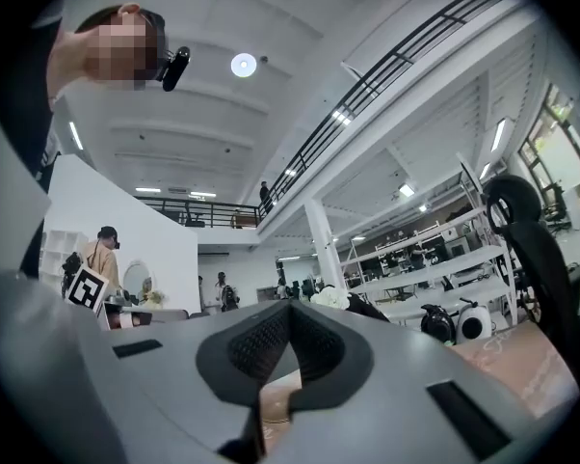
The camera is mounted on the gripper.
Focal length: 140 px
the spot at (206, 181) distance from viewpoint:
21.1 ft
camera depth of the spot at (267, 286):
16.7 ft
depth of the spot at (312, 218):
7.9 ft
larger camera distance the spot at (180, 242) or the spot at (298, 265):
The spot at (298, 265)
